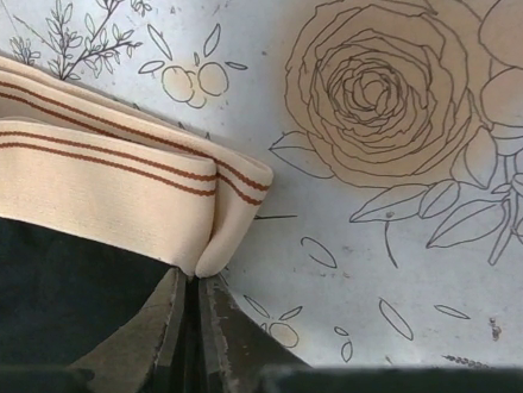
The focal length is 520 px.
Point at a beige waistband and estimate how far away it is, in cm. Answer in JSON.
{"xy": [18, 144], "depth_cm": 14.9}
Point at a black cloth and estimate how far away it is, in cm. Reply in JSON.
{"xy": [25, 292], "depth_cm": 20.7}
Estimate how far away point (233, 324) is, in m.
0.100
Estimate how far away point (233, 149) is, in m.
0.127
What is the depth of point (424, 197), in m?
0.107
